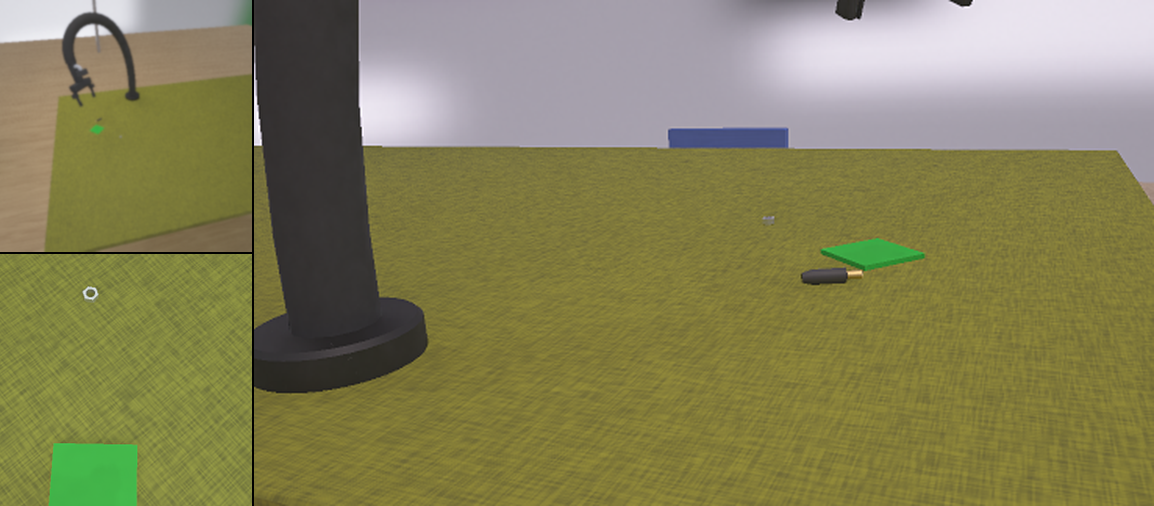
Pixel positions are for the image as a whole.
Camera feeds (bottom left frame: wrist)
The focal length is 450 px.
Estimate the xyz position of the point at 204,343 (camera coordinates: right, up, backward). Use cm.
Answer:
(5.4, 2.6, -31.3)

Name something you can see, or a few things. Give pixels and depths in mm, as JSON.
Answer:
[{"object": "tile", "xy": [93, 489], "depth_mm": 279}, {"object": "nut", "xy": [90, 291], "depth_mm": 321}]

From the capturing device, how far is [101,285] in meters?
0.324

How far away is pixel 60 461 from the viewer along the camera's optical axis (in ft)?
0.931

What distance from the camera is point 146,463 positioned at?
28.8 centimetres

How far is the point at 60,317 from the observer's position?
1.038ft

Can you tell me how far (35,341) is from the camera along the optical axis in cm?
31.1

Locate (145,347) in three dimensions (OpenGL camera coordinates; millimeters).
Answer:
(14, 23, -311)

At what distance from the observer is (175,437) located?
0.293 meters

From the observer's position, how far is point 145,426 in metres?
0.295

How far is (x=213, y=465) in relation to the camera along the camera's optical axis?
0.289 meters
